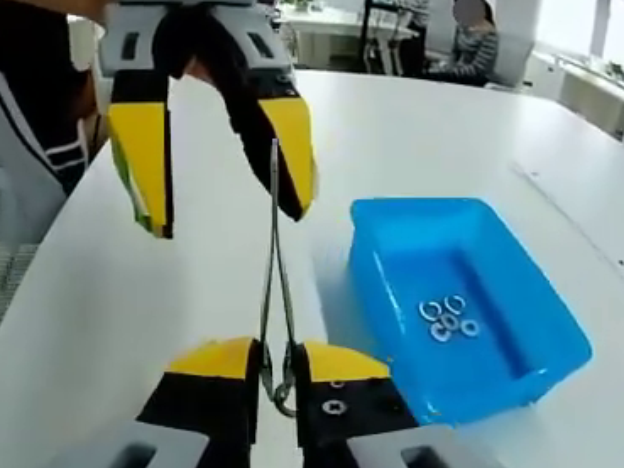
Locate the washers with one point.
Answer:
(447, 316)

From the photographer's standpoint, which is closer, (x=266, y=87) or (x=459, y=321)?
(x=266, y=87)

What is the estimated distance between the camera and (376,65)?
226.5 cm

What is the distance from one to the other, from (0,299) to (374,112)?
0.586 meters

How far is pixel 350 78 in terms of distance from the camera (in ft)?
2.475

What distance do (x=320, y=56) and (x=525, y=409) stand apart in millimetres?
2984

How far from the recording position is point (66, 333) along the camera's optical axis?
0.191 metres

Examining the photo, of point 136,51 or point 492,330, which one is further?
point 492,330

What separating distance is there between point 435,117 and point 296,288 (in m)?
0.482

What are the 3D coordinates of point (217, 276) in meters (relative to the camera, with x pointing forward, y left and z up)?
(0.258, 0.069, -0.032)

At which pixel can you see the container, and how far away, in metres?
(533,348), 0.203 metres

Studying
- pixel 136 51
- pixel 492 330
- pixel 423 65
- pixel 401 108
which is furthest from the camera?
pixel 423 65

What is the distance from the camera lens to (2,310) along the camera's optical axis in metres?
0.202

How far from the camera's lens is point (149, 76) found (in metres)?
0.117

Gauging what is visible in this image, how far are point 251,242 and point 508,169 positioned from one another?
385mm

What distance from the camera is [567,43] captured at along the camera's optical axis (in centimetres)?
370.9

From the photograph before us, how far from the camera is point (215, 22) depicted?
150mm

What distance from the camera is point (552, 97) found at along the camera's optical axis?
2.408m

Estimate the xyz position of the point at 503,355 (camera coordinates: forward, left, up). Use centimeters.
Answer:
(21.6, -13.4, -9.0)
